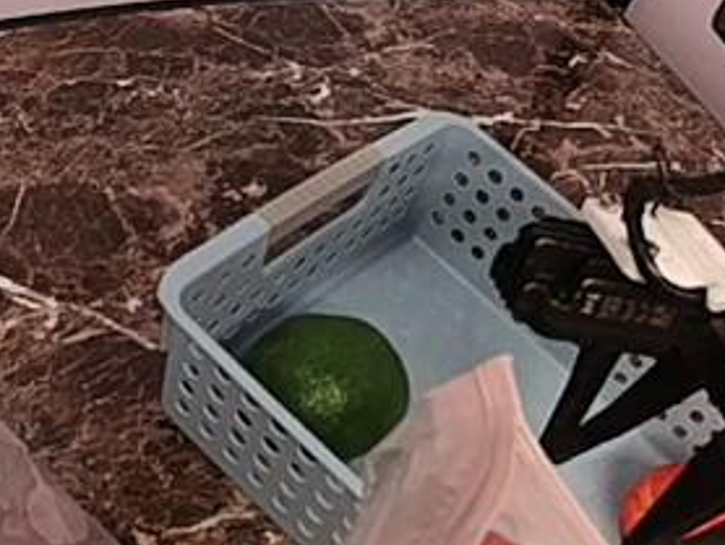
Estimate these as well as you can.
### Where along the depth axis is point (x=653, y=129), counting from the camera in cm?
69.1

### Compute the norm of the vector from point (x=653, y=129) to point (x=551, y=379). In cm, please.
30.5

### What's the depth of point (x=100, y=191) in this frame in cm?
46.4

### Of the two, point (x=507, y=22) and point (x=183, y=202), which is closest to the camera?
point (x=183, y=202)

